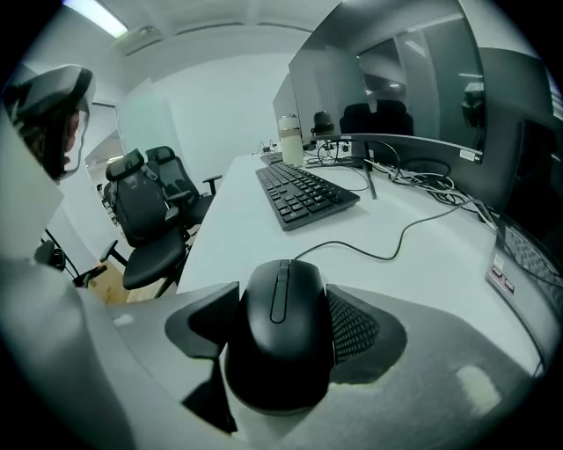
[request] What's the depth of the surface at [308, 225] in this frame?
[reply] Roughly 185 millimeters from the viewpoint.
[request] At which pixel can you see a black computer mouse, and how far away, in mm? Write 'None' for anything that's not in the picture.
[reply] [280, 330], 69 millimeters
